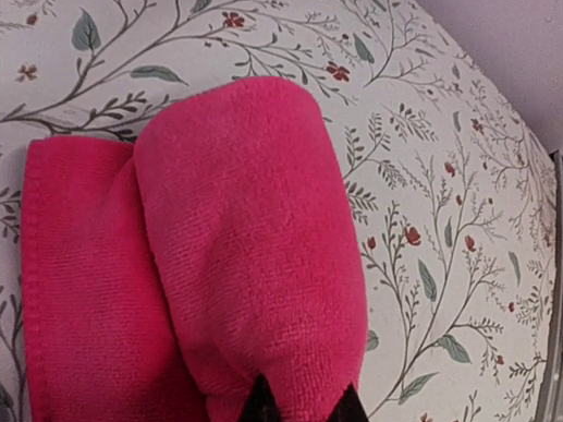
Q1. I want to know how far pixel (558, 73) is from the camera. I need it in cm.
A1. Depth: 38 cm.

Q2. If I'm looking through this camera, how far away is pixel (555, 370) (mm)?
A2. It's 214 mm away.

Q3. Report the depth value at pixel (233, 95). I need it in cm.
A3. Looks like 10 cm.

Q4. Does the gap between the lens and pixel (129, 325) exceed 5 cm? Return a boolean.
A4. True

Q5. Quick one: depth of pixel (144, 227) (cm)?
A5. About 11 cm from the camera.

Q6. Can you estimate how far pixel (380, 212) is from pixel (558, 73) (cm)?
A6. That's roughly 41 cm.

